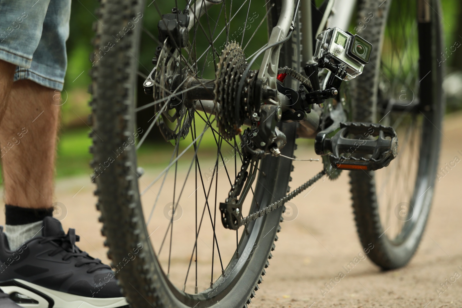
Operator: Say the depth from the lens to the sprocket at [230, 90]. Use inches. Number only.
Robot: 34.6
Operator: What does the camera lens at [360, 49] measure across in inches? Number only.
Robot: 1.3
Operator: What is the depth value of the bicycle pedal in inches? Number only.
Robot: 40.9
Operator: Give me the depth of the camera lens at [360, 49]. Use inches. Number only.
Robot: 40.2
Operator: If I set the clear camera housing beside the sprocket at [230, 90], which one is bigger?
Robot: sprocket
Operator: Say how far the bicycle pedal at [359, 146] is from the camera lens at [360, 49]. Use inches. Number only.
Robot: 5.3
